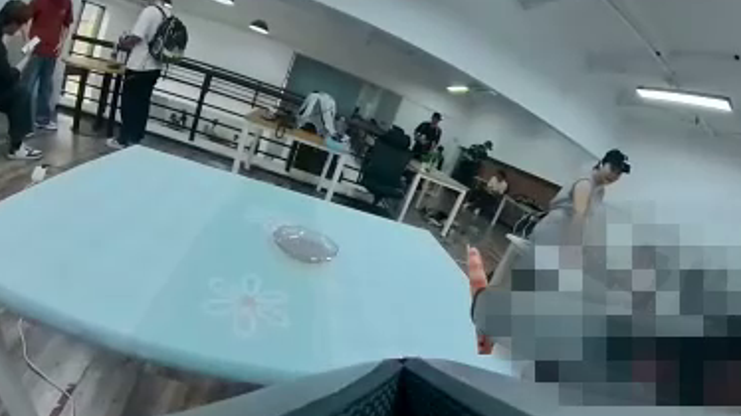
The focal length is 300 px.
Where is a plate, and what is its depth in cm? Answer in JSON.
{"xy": [308, 240], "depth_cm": 72.4}
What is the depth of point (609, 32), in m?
2.89
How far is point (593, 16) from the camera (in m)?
2.79
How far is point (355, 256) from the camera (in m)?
0.78
